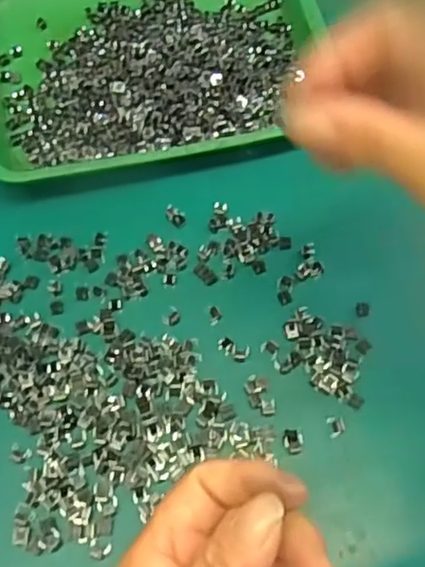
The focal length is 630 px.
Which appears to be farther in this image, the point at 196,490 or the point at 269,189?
the point at 269,189

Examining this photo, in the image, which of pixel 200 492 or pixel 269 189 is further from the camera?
pixel 269 189

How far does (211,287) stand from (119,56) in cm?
15.9

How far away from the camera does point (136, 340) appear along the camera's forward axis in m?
0.315

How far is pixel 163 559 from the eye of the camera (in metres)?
0.231

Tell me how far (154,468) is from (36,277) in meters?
0.119

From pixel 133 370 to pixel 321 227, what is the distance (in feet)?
0.420

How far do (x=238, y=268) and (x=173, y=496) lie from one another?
0.431 ft

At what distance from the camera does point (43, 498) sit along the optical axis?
281mm

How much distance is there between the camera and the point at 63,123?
36.5cm

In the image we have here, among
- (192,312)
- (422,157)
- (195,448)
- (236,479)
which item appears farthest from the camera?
(192,312)

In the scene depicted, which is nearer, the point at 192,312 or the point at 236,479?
the point at 236,479

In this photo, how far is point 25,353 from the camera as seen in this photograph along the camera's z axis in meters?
0.310

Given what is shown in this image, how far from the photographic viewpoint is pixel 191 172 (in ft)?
1.151

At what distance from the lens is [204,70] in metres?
0.374

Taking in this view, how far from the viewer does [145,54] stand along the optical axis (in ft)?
1.239

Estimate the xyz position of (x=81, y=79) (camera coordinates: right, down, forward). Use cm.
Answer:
(-7.9, -12.3, 37.2)

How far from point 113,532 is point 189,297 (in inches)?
4.58

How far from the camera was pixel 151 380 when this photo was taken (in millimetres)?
305

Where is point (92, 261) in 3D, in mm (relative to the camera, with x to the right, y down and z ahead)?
(-65, -12, 337)

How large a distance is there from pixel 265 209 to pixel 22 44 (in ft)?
0.623

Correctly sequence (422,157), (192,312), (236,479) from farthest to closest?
(192,312) → (236,479) → (422,157)

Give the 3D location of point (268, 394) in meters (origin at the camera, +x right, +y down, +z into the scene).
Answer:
(0.027, 0.053, 0.303)
